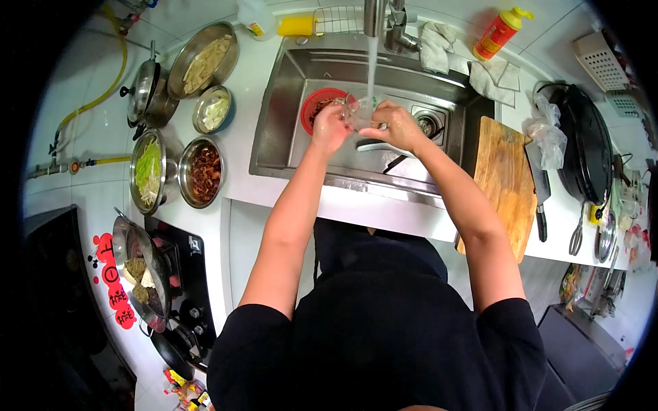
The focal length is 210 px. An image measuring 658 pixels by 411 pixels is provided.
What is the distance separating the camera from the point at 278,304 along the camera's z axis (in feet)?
0.762

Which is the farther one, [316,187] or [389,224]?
[389,224]

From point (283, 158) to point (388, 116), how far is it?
418mm

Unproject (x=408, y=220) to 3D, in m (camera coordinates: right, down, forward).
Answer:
(0.157, 0.018, 0.497)

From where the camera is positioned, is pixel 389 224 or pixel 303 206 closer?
pixel 303 206

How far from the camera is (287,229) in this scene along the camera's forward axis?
1.098 ft

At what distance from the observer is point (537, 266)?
1064 millimetres

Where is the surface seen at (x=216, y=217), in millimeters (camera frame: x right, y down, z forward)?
(-373, 13, 536)

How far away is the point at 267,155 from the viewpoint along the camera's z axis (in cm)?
53.5

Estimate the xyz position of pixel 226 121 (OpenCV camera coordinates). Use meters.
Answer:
(-0.336, -0.262, 0.492)

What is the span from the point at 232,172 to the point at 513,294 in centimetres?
65.5

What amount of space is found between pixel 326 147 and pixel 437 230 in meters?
0.338

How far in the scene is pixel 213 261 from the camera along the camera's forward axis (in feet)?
1.861

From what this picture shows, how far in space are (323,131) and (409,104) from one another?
40.7 cm

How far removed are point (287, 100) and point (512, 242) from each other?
2.586 ft

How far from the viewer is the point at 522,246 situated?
0.429m

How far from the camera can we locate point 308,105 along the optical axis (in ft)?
2.017

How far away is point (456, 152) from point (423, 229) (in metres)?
0.324

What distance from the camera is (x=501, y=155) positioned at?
0.407 m

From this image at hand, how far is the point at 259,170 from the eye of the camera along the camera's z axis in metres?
0.507
